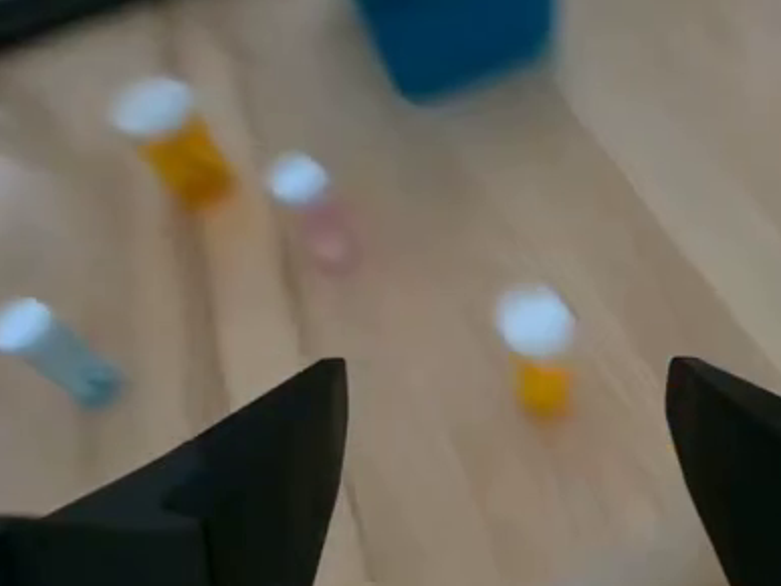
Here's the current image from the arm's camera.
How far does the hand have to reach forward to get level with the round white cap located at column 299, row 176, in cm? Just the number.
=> 21.5
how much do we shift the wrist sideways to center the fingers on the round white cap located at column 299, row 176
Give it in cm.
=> left: 8.0
